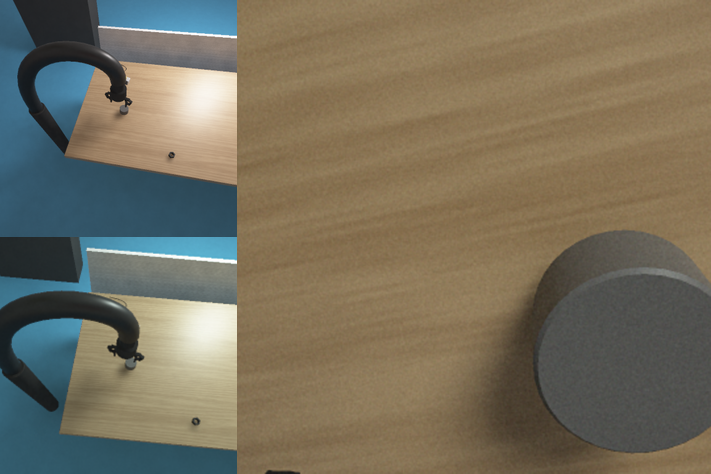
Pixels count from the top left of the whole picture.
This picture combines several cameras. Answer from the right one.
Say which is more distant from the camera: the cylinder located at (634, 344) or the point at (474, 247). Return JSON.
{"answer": "point at (474, 247)"}
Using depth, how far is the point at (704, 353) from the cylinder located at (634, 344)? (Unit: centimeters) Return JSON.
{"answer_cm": 1.6}
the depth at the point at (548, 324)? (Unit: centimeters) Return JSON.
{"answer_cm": 12.9}
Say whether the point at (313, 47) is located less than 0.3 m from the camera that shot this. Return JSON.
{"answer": true}
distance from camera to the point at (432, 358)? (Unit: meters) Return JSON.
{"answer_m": 0.169}
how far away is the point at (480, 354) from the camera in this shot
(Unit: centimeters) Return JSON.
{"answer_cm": 16.7}
